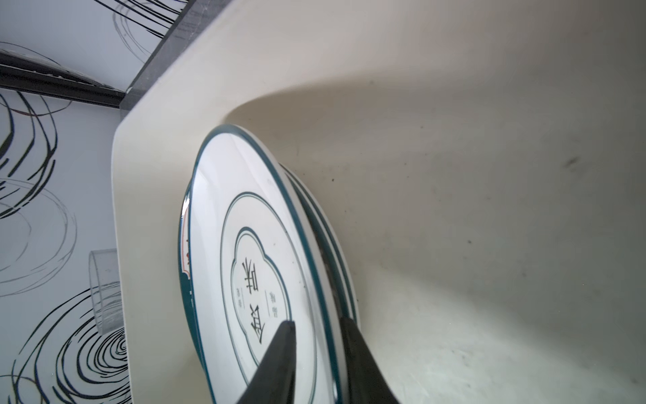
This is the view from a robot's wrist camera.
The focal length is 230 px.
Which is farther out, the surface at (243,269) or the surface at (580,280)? The surface at (243,269)
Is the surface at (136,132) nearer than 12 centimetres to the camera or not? No
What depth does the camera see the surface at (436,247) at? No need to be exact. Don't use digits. Ten centimetres
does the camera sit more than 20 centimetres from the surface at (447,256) No
